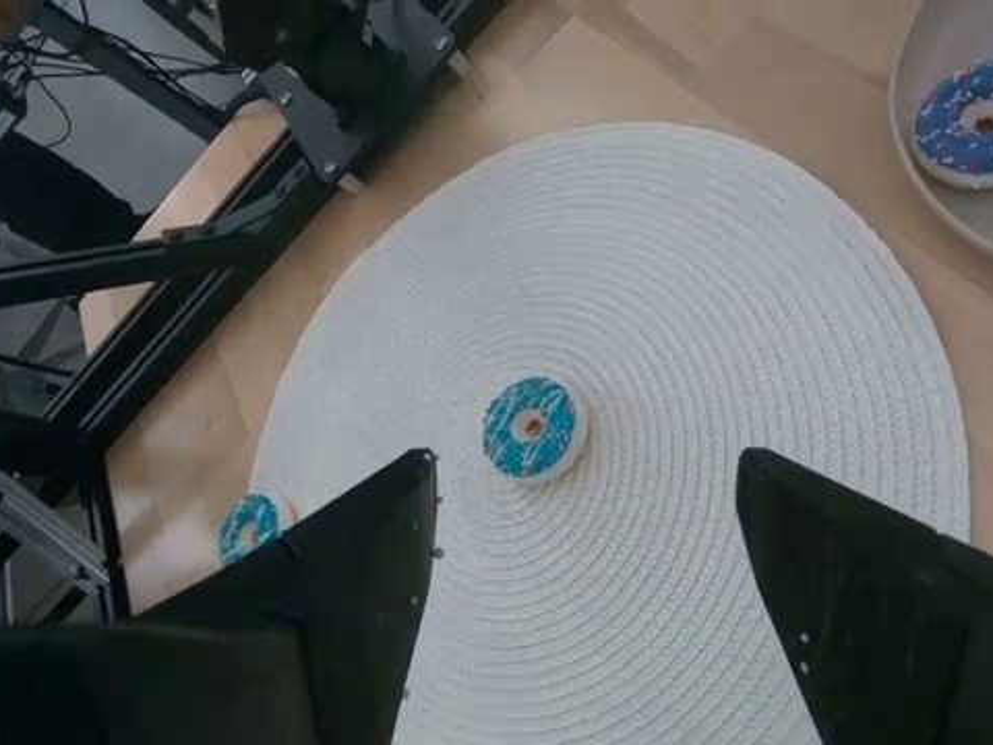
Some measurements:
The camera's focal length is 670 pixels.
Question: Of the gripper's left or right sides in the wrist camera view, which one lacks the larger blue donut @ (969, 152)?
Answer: left

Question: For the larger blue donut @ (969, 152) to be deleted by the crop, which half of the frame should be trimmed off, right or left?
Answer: right

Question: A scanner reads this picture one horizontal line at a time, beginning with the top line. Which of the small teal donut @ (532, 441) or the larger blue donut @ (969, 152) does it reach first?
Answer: the larger blue donut

